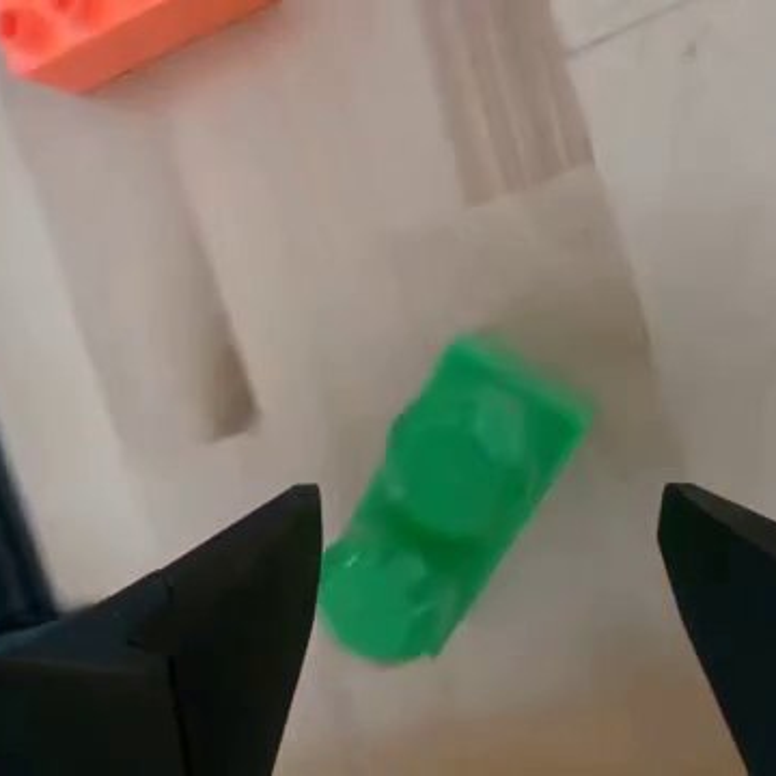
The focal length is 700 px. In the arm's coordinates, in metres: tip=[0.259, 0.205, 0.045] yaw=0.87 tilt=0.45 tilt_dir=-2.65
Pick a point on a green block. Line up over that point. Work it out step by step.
Green block: at (453, 501)
Spot straight below the gripper: (513, 487)
Error right in the image: about -0.009 m
Error up in the image: about -0.003 m
Image right, in the arm's axes = (cos(yaw), sin(yaw)) = (cos(0.87), sin(0.87)) = (0.645, 0.764)
Image up, in the arm's axes = (-sin(yaw), cos(yaw)) = (-0.764, 0.645)
Move = error right * image right + error up * image up = -0.009 * (0.645, 0.764) + (-0.003) * (-0.764, 0.645) = (-0.004, -0.009) m
Target = tip + move = (0.259, 0.205) + (-0.004, -0.009) = (0.255, 0.196) m
Distance to move = sqrt((-0.004)^2 + (-0.009)^2) = 0.010 m
Lined up to begin with (within 0.02 m)? 0.010 < 0.02, so yes
